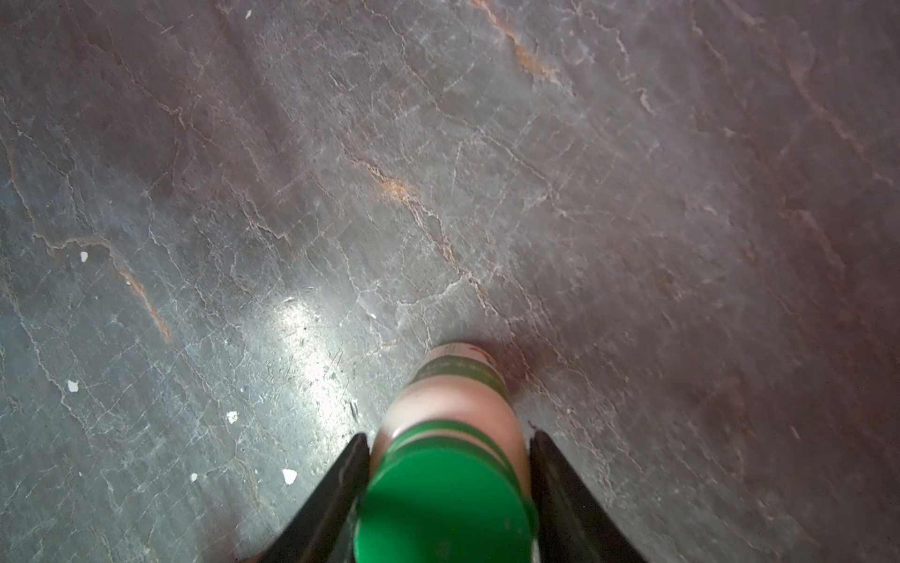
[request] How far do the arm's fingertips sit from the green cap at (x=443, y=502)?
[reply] 24 millimeters from the fingertips.
